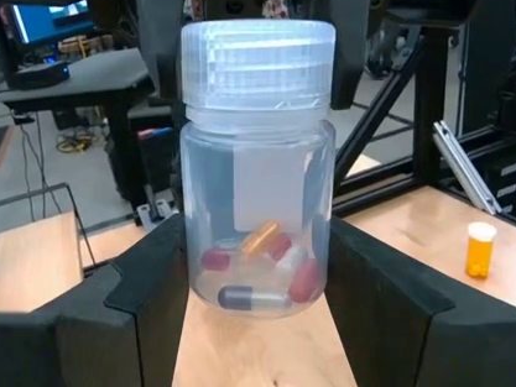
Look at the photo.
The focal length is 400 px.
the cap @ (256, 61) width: 0.017 m
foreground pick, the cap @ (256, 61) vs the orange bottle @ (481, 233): the cap
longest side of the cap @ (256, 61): 0.029 m
